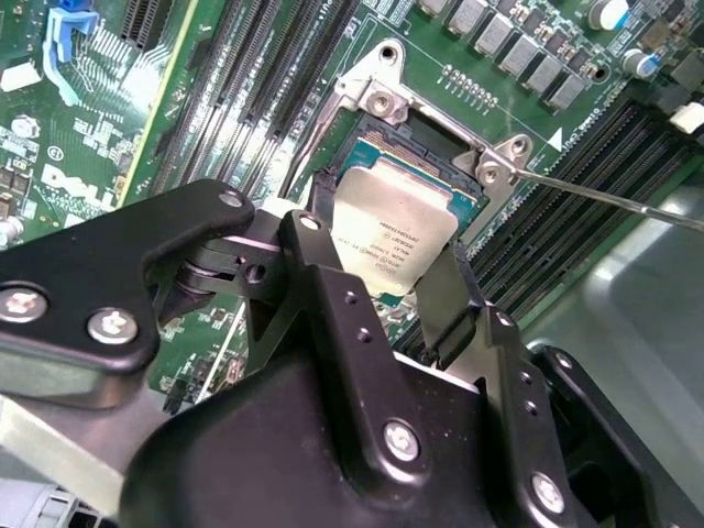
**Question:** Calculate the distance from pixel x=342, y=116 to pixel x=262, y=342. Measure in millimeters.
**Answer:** 82 mm

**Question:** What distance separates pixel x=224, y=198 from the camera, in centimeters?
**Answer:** 10.6 cm

